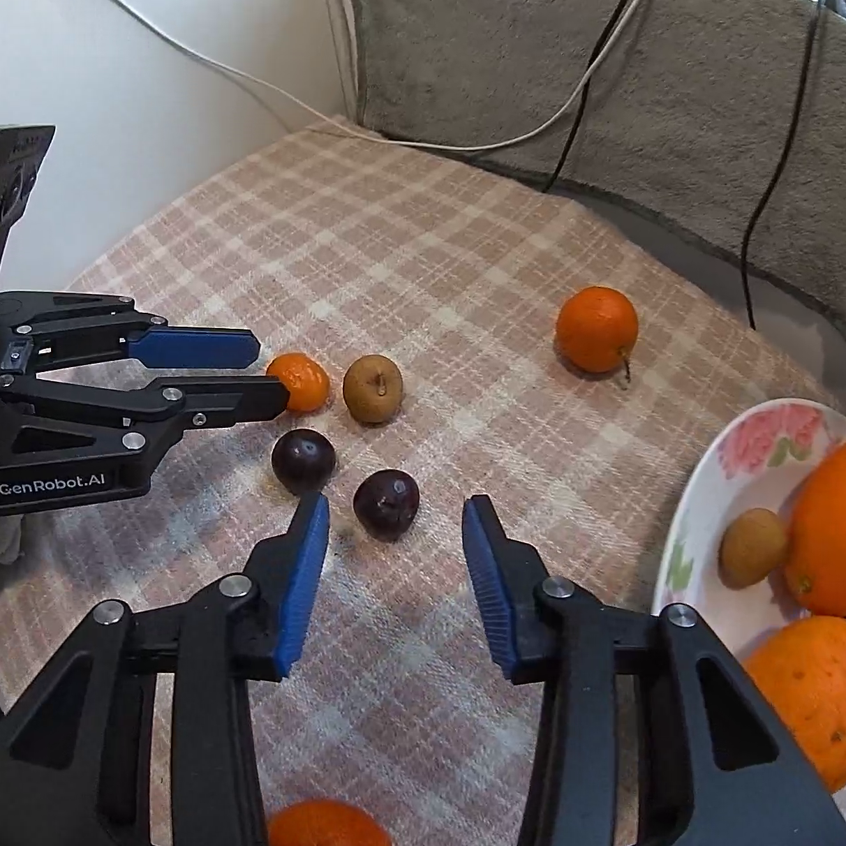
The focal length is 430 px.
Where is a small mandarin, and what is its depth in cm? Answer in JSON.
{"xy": [299, 382], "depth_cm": 17.5}
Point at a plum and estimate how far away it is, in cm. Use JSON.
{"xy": [387, 502], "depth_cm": 14.1}
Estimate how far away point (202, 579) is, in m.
0.146
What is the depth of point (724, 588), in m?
0.115
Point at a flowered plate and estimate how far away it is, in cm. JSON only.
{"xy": [759, 444], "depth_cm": 12.3}
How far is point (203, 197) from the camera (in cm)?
29.7
